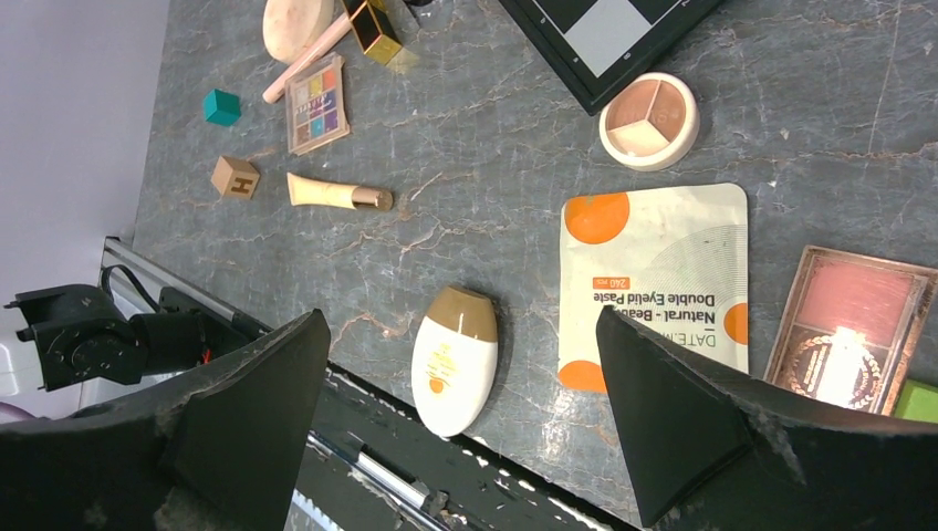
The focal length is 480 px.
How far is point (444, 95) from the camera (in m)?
0.348
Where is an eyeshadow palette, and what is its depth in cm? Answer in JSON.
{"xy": [318, 124], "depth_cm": 41.8}
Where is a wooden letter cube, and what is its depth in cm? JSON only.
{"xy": [236, 176], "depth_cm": 45.8}
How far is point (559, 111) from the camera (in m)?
0.296
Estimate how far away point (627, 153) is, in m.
0.255
